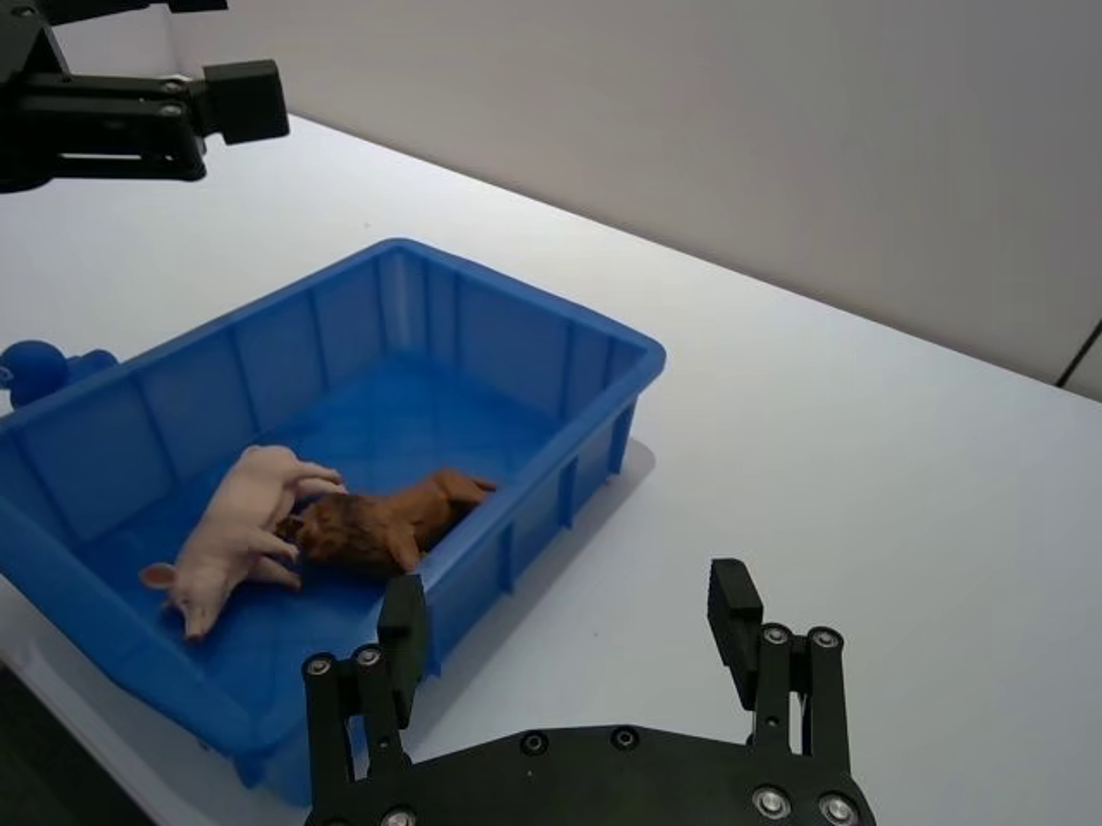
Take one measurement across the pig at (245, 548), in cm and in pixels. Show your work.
True size ≈ 8.3 cm
Edges: (185, 620), (318, 464)
Apparent size = √((318 − 185)² + (620 − 464)²) = 205 px
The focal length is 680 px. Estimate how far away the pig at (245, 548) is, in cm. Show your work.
Depth = focal length × true size / apparent size = 680 × 8.3 / 205 = 27.5 cm
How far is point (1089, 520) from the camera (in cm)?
36.2
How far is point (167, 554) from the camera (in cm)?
29.4
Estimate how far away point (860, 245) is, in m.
0.49
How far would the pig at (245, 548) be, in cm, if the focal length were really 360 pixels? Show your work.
Depth = focal length × true size / apparent size = 360 × 8.3 / 205 = 14.6 cm
